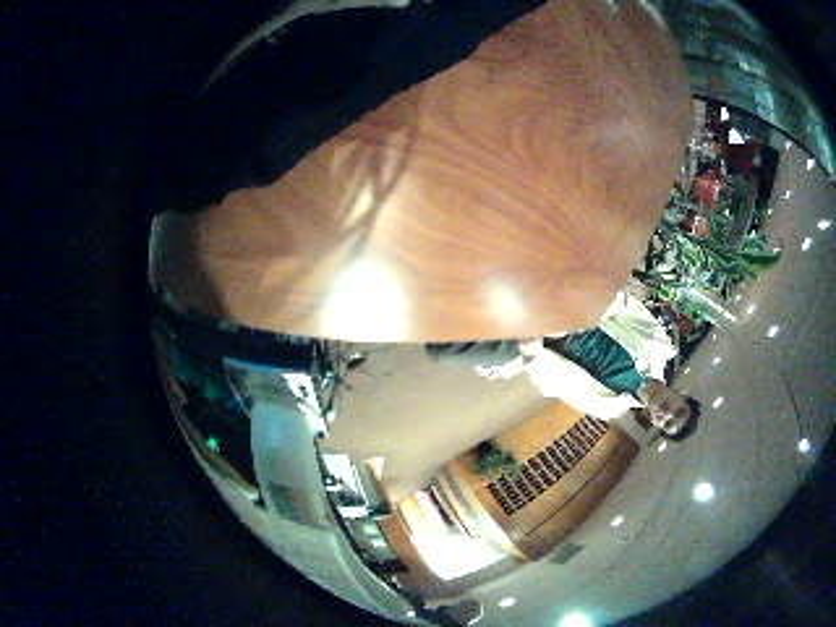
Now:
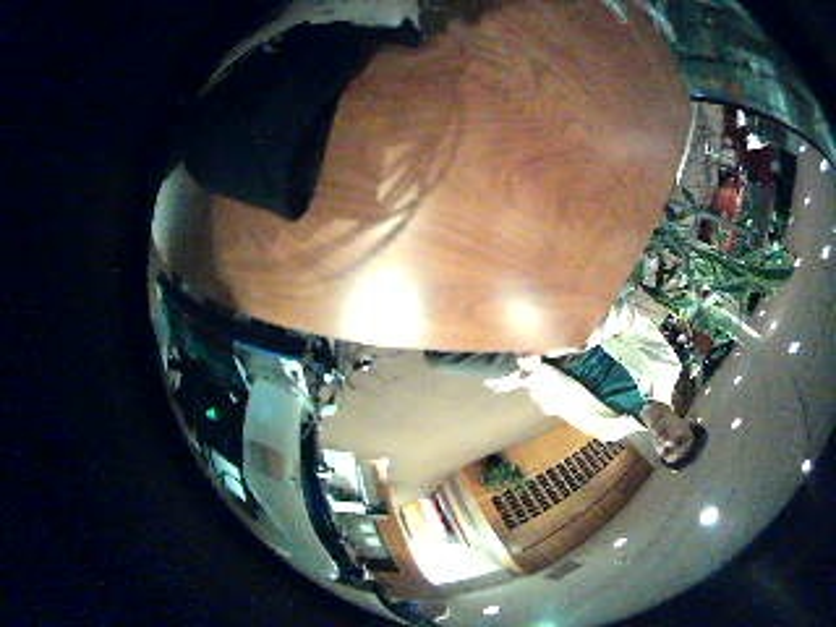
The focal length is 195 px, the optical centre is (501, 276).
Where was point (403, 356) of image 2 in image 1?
[396, 351]
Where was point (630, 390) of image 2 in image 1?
[628, 369]
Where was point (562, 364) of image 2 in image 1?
[563, 347]
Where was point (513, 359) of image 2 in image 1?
[515, 345]
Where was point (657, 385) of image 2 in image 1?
[652, 362]
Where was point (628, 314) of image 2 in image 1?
[623, 297]
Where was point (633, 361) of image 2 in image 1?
[630, 341]
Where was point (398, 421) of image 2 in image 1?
[393, 418]
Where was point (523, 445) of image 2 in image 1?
[514, 430]
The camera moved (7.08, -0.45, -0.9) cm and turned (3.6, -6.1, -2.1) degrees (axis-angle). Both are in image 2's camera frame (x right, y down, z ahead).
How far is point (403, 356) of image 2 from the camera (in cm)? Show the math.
In image 1: (396, 351)
Lens distortion: too large to triangulate
Depth by eye: about 112.8 cm
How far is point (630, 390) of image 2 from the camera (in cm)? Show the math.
In image 1: (628, 369)
Lens distortion: too large to triangulate
Depth by eye: about 56.5 cm
